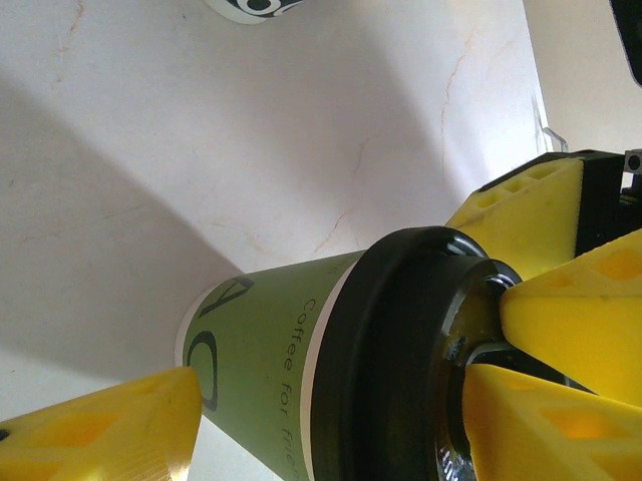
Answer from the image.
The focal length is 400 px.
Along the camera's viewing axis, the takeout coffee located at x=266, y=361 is 108 millimetres out.
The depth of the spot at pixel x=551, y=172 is 156 millimetres.
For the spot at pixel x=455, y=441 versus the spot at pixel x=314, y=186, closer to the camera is the spot at pixel x=455, y=441.
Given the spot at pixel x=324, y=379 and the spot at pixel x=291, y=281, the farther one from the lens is the spot at pixel x=291, y=281.
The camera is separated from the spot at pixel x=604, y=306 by 86 millimetres.
